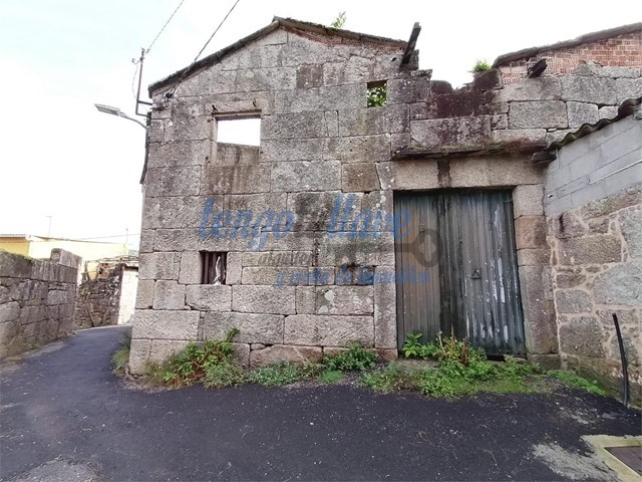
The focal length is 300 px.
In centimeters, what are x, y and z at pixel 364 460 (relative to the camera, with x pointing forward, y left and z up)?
(221, -32, -163)

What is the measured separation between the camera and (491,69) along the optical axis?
4.05 metres

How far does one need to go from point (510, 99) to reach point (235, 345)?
4.92 metres

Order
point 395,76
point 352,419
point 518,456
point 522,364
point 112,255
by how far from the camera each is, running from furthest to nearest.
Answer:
point 112,255, point 395,76, point 522,364, point 352,419, point 518,456

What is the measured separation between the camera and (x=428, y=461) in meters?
2.18

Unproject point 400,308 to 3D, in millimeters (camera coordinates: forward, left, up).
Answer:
(3957, -1060, -900)

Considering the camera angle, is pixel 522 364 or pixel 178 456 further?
pixel 522 364

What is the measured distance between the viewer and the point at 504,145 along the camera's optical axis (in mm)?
3721

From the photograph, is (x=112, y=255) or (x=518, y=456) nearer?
(x=518, y=456)

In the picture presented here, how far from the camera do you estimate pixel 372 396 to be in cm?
309

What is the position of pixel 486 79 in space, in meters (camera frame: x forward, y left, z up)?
(4.05, -2.25, 2.19)

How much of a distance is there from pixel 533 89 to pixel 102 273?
50.9ft

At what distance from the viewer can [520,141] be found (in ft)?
12.3

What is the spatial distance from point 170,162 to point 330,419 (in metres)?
4.05

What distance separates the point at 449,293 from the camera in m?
3.90

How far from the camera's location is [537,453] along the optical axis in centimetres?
222

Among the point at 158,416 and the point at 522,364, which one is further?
the point at 522,364

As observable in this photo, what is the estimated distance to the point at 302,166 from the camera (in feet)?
13.8

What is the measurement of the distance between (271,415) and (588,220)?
387cm

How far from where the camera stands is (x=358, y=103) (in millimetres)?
4227

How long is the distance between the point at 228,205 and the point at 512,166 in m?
3.86

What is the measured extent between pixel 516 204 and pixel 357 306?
8.05 feet

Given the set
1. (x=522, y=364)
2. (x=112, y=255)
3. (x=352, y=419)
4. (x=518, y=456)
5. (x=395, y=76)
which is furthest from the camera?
(x=112, y=255)
